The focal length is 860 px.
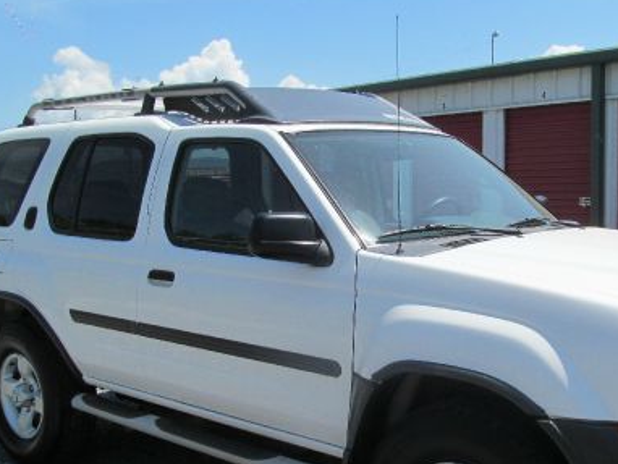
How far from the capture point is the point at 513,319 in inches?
113

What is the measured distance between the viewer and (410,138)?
438cm

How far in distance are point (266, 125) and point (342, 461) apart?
5.11 feet

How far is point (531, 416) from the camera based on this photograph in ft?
8.97

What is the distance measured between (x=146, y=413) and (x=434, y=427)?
6.51ft

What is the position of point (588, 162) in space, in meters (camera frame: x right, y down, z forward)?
(3.99, -0.99, 12.26)

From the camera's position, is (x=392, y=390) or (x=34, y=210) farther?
(x=34, y=210)

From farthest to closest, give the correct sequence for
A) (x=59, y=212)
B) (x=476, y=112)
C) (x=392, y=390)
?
1. (x=476, y=112)
2. (x=59, y=212)
3. (x=392, y=390)

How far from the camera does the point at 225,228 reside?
3968 millimetres

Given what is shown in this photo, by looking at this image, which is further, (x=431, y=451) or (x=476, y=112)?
(x=476, y=112)

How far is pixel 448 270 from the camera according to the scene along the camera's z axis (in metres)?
3.12

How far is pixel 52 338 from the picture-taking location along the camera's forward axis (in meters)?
4.87

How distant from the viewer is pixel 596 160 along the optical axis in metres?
11.9

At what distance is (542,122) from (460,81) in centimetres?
159

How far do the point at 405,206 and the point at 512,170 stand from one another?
32.2ft

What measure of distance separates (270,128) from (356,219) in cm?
66

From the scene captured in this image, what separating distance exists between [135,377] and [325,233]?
1508 mm

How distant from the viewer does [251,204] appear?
3913mm

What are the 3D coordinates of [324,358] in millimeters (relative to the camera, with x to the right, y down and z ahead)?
(62, 504, 3412)

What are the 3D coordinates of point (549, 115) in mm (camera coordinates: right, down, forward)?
(3525, -1705, 12638)

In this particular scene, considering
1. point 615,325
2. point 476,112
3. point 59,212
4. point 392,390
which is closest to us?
point 615,325

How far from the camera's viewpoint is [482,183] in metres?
4.31

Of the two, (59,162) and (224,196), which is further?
(59,162)
